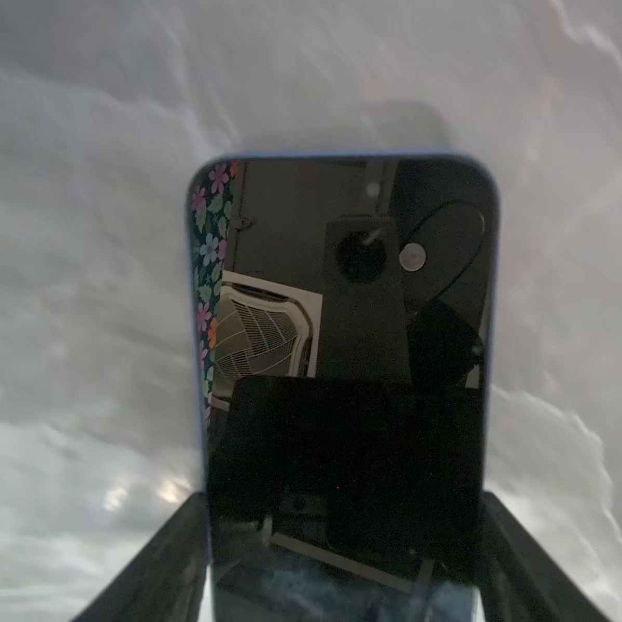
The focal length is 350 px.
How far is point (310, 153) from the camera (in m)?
0.087
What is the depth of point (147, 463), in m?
0.094
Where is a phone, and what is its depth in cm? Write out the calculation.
Location: (342, 553)
Edge pixels: (201, 388), (486, 388)
Size in the image = 486 - 201 = 285 px
True size ≈ 7.1 cm
Distance from the camera = focal length * true size / size in the image = 350 * 7.1 / 285 = 8.7 cm
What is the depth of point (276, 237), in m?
0.082
